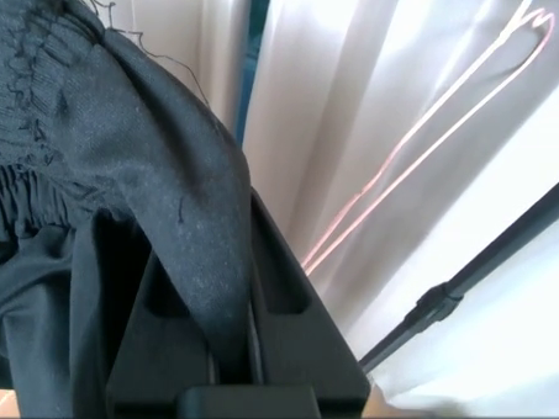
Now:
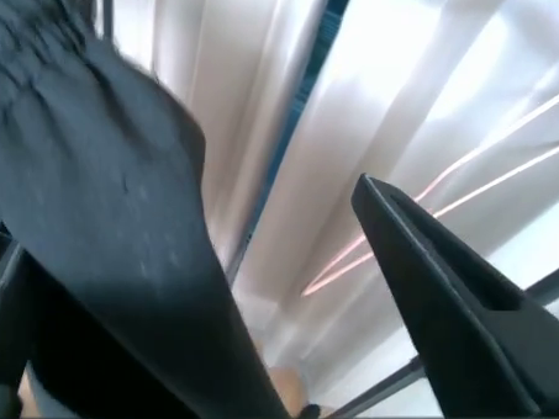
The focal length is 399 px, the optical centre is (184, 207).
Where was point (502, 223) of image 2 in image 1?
[469, 161]
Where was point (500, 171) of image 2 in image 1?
[457, 110]
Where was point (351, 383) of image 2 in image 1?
[356, 337]
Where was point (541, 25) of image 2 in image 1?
out of view
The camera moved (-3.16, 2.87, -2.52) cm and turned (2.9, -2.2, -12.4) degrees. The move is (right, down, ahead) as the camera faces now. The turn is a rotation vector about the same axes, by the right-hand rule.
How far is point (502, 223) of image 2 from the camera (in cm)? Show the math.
Match in image 1: (469, 161)
Lens distortion: small
With the camera's turn undone = (469, 161) rotated by (-2.9, 2.2, 12.4) degrees = (494, 246)
Disparity in y = 246 - 223 = 23 px
Pixels from centre = 246 - 207 = 39 px
Depth = (focal length * move down - pixels from centre * move ahead) / disparity = (399 * 2.87 - 39 * (-2.52)) / 23 = (1145.13 - (-98.28)) / 23 = 1243.41 / 23 = 54.1 cm
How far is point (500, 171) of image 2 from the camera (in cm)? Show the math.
Match in image 1: (457, 110)
Lens distortion: small
With the camera's turn undone = (457, 110) rotated by (-2.9, 2.2, 12.4) degrees = (491, 192)
Disparity in y = 192 - 171 = 21 px
Pixels from centre = 192 - 207 = -15 px
Depth = (focal length * move down - pixels from centre * move ahead) / disparity = (399 * 2.87 - (-15) * (-2.52)) / 21 = (1145.13 - 37.8) / 21 = 1107.33 / 21 = 52.7 cm
